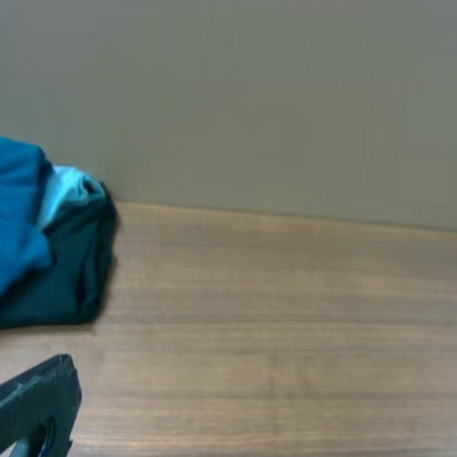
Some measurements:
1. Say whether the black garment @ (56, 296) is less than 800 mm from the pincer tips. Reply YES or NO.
YES
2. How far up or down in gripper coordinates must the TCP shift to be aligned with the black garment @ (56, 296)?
down: 160 mm
